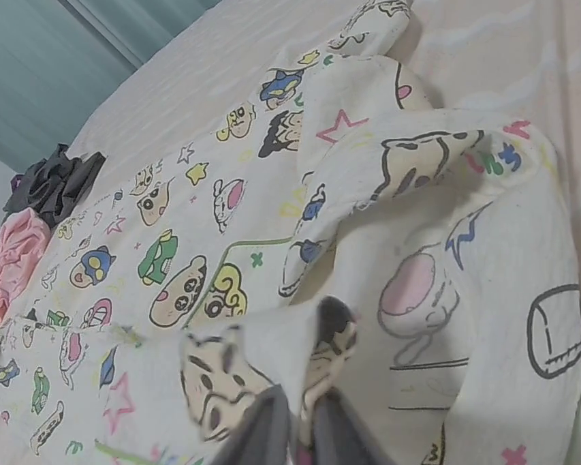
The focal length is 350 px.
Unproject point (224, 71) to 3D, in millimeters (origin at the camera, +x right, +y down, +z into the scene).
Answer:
(-94, -226, 463)

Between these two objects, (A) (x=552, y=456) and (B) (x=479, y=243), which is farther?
(B) (x=479, y=243)

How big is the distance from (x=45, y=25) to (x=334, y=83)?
197.2 cm

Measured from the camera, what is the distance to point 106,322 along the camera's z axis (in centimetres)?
27.1

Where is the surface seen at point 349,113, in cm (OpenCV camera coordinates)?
(3.2, -6.4, 18.3)

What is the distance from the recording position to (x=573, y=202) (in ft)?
0.364

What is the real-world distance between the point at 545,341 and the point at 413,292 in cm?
6.0

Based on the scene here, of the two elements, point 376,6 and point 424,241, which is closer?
point 424,241

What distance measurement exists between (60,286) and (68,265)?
0.070 m

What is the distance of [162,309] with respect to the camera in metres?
0.224

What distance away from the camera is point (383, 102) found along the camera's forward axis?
0.174 m

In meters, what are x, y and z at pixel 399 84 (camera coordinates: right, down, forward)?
(0.058, -0.077, 0.172)

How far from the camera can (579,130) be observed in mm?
121

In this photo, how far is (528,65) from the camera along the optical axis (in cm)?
15.2

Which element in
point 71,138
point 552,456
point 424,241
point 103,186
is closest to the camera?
point 552,456

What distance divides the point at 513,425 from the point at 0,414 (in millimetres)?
499

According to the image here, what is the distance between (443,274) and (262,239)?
0.101 m

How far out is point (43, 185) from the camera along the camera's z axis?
0.658 meters

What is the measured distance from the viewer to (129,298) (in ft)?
0.886

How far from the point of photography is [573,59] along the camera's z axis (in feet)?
0.450

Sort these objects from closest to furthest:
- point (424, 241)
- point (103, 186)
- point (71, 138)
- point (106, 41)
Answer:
point (424, 241) < point (103, 186) < point (106, 41) < point (71, 138)

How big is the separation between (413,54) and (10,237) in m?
0.806

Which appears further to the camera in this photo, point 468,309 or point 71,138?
point 71,138
